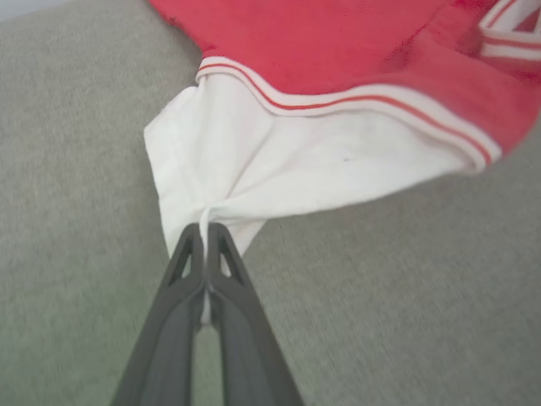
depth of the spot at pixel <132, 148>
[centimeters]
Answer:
Around 18.9 cm.
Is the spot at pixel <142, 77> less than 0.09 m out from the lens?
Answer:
no
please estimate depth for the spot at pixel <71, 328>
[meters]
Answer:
Approximately 0.147 m.
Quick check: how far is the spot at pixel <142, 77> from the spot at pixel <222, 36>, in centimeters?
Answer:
Close to 6.5 cm.
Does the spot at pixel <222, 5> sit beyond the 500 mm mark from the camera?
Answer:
no
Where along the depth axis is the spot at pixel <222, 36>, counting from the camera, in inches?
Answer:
About 9.1 in from the camera.
